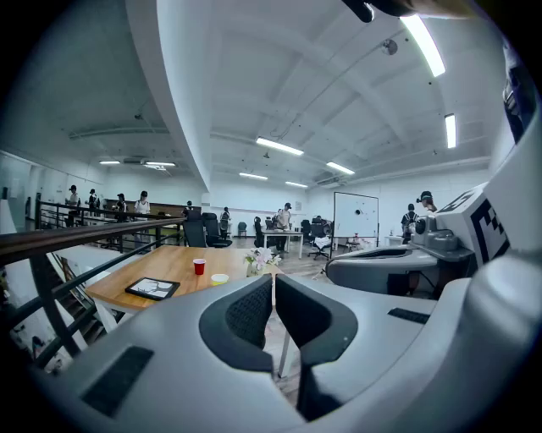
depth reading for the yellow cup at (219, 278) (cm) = 50
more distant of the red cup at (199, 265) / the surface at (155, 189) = surface at (155, 189)
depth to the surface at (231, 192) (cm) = 594
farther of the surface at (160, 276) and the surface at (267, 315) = surface at (160, 276)
